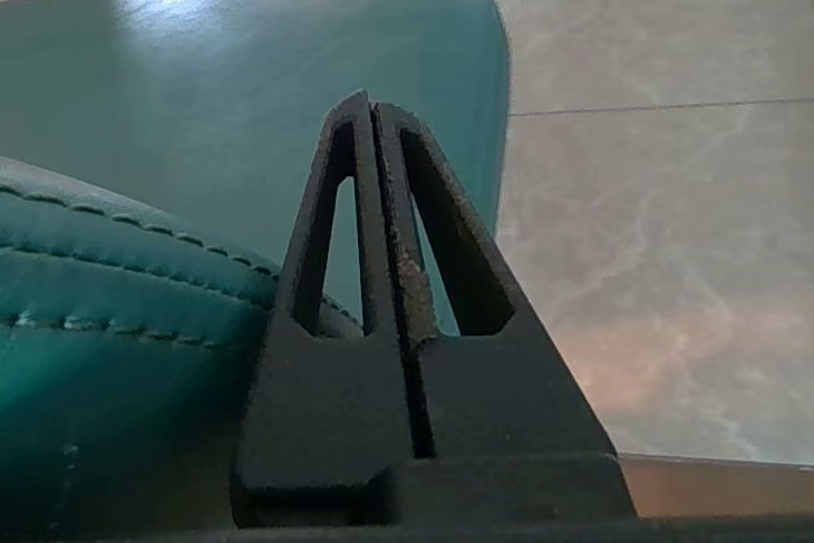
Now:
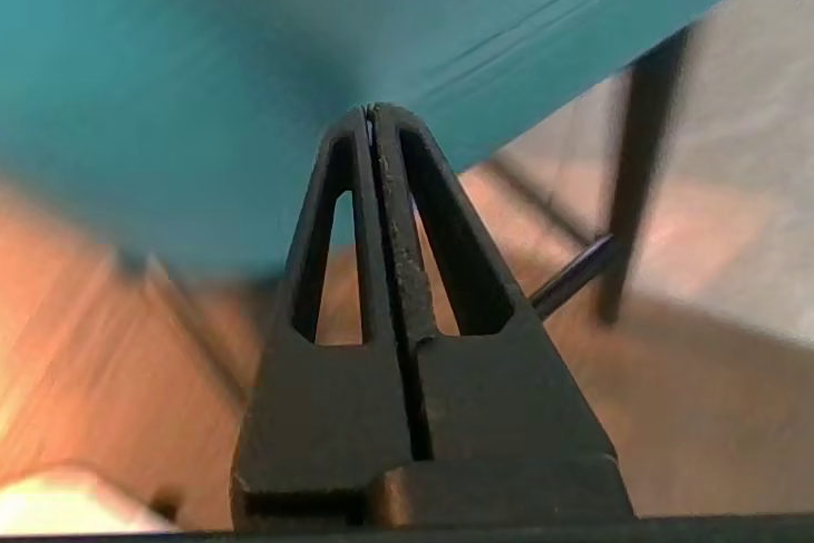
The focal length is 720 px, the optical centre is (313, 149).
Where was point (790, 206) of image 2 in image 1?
[679, 332]
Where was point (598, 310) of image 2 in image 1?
hidden
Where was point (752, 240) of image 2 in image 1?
[657, 373]
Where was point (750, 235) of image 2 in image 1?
[655, 368]
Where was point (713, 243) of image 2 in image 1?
[625, 385]
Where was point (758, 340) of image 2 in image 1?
[694, 471]
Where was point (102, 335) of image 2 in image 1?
out of view
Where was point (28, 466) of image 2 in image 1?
out of view
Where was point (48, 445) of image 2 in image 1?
out of view
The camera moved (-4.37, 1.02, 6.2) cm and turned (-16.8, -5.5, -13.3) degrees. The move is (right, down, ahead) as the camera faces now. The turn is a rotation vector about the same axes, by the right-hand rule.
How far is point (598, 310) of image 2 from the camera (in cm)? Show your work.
Same point in image 1: hidden, so can't triangulate
Depth by eye ≈ 74.8 cm
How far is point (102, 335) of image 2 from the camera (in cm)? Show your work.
Same point in image 1: out of view, so can't triangulate
Depth by eye ≈ 80.5 cm
